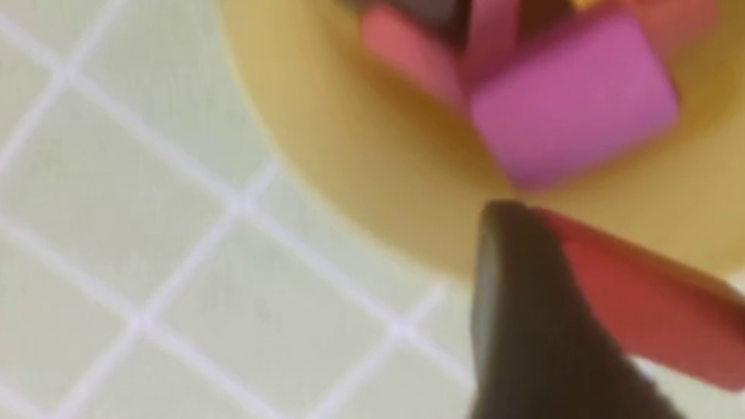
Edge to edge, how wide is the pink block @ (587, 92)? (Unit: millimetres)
36 millimetres
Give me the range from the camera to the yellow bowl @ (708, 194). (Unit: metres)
0.200 metres
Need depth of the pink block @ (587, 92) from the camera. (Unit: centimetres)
18.1 centimetres
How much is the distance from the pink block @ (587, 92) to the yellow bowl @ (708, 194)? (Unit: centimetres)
4.3 centimetres
